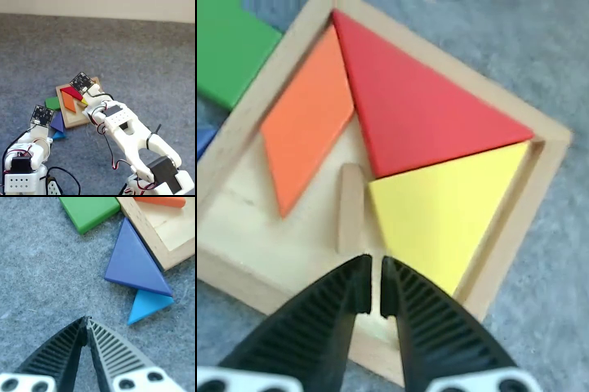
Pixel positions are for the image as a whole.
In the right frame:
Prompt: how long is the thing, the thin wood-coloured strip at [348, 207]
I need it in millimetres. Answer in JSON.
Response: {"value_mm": 36}

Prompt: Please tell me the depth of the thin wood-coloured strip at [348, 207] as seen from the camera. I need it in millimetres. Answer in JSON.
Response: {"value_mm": 145}

